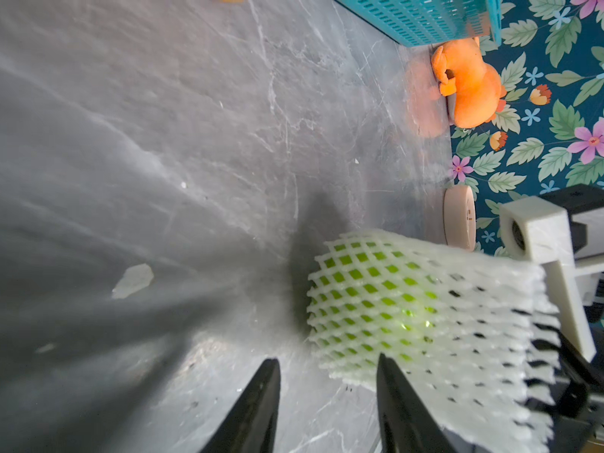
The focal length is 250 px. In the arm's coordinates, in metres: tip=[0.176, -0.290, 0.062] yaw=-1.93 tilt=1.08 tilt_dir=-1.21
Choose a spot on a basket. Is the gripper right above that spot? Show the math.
Basket: pixel (419, 22)
Spot straight below the gripper: (247, 348)
Offset right in the image ≈ 0.144 m
Offset up in the image ≈ 0.262 m
Image right, in the arm's axes = (cos(yaw), sin(yaw)) = (cos(-1.93), sin(-1.93)) = (-0.352, -0.936)
Image up, in the arm's axes = (-sin(yaw), cos(yaw)) = (0.936, -0.352)
Move = offset right × image right + offset up × image up = 0.144 × (-0.352, -0.936) + 0.262 × (0.936, -0.352) = (0.195, -0.227) m
Target = tip + move = (0.176, -0.290) + (0.195, -0.227) = (0.371, -0.517) m
Distance to move = √(0.195² + (-0.227)²) = 0.299 m
Lined up (within 0.02 m)? 0.299 ≥ 0.02, so no
